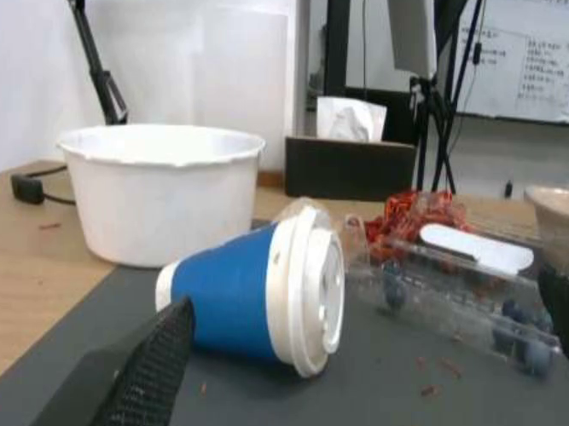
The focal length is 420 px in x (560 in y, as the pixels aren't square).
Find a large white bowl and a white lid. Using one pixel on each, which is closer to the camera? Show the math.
Large white bowl: at (162, 186), depth ≈ 39.4 cm
White lid: at (310, 297), depth ≈ 25.2 cm
Compare the depths: 25.2 < 39.4
Answer: white lid
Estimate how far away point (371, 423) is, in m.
0.260
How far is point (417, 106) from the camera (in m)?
2.260
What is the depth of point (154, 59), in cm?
76.3
